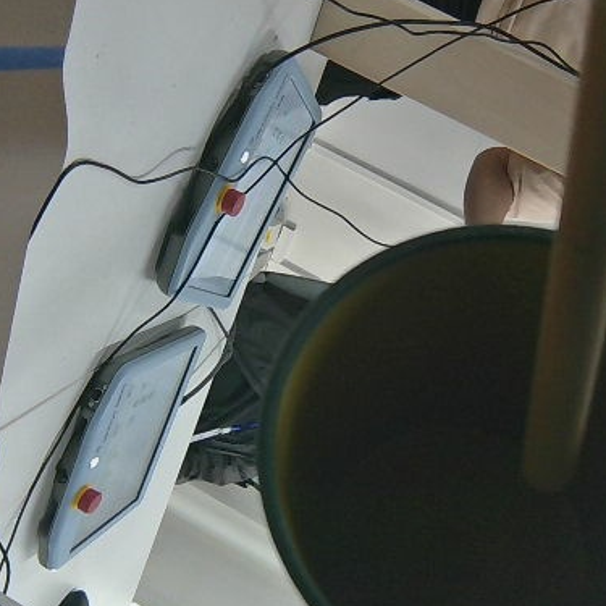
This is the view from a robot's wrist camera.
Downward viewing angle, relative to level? 13°
